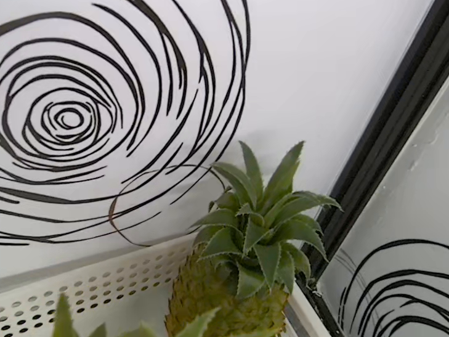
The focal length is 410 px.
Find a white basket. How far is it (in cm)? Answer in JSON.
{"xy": [117, 292], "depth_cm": 45.2}
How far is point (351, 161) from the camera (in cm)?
45.4
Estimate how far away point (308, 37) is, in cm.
33.3
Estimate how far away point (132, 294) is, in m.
0.466
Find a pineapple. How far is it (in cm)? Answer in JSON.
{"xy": [241, 269], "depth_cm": 32.4}
